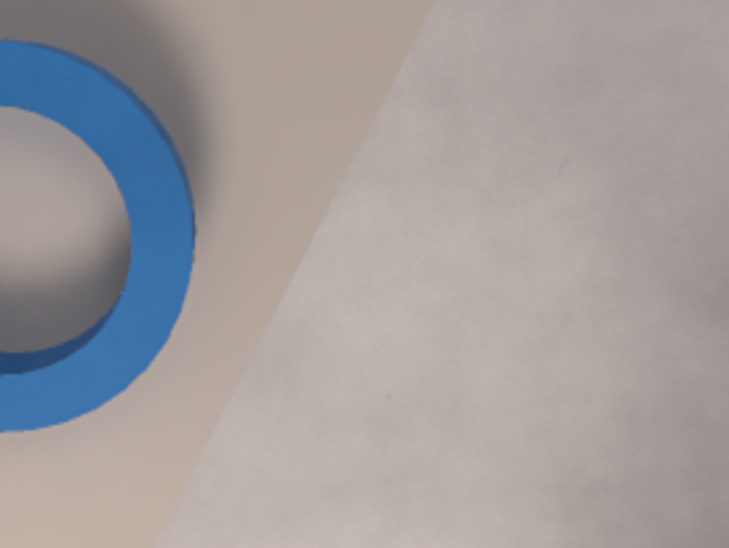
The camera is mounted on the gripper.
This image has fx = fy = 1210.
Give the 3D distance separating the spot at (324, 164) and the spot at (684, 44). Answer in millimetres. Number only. 109
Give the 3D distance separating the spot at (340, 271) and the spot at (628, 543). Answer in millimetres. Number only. 127
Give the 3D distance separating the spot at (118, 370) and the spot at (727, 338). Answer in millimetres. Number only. 184
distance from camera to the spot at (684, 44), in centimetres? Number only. 36.2
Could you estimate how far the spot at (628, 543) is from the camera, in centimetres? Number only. 39.2
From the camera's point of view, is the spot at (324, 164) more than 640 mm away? No
